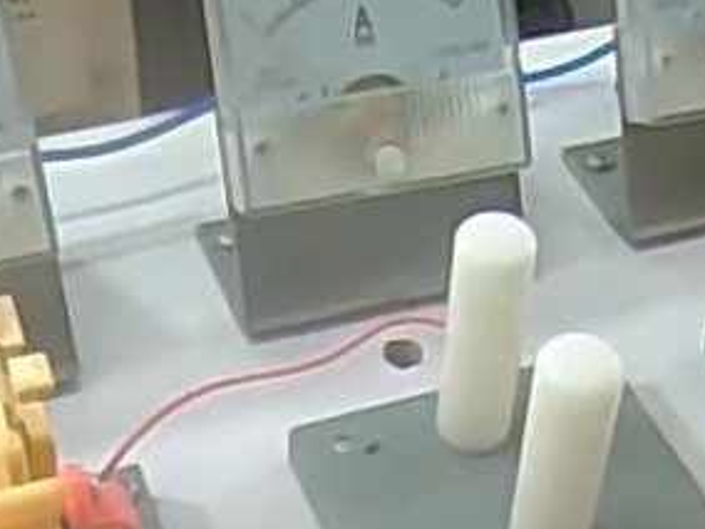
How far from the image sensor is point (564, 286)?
0.362 metres

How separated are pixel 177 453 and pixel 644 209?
12.5cm

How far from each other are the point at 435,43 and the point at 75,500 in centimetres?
16.1

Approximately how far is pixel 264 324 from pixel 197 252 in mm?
30

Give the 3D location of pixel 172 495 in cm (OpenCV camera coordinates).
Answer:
(-3.5, 4.5, 30.9)

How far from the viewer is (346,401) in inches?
13.16

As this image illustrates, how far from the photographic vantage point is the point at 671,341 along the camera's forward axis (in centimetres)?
34.8

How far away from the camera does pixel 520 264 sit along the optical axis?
281mm

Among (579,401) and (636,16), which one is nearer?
(579,401)

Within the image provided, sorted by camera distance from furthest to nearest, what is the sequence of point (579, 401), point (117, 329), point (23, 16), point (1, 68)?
point (23, 16) > point (117, 329) > point (1, 68) > point (579, 401)

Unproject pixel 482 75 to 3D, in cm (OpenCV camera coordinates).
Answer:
(2.8, -4.0, 33.7)

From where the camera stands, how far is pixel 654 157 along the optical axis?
362mm

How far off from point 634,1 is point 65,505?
197 millimetres

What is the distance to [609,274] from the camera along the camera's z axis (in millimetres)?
364

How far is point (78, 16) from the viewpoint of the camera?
0.467 m

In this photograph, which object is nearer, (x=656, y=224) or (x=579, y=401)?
(x=579, y=401)

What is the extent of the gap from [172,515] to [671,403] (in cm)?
10.8

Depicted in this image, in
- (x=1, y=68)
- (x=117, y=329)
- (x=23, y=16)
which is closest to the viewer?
(x=1, y=68)

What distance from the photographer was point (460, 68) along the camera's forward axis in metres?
0.337

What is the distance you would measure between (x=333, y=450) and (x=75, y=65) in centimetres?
20.9

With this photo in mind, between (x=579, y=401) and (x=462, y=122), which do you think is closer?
(x=579, y=401)

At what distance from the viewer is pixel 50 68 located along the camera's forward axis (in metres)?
0.473

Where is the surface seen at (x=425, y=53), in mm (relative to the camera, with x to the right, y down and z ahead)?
(15, -44, 335)
